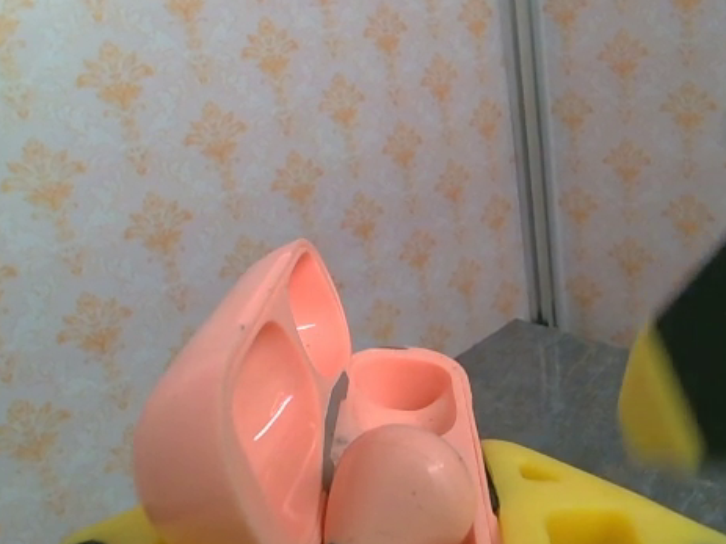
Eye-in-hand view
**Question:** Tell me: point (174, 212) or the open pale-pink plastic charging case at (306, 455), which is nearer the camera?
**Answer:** The open pale-pink plastic charging case at (306, 455) is closest.

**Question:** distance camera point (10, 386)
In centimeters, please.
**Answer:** 47.9 cm from the camera.

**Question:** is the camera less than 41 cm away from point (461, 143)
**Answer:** No.

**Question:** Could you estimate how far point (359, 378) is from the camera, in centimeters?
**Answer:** Estimated at 10.0 cm.

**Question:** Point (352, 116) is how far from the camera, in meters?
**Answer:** The camera is 0.633 m from point (352, 116).

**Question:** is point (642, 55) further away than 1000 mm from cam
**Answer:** No.

